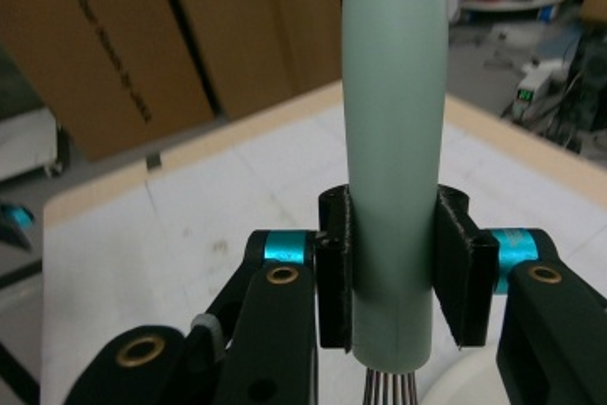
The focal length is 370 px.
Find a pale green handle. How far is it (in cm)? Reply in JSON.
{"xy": [393, 29], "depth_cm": 7.7}
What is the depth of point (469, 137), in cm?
48.3
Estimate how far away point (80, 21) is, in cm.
153.0
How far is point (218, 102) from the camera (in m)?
2.001
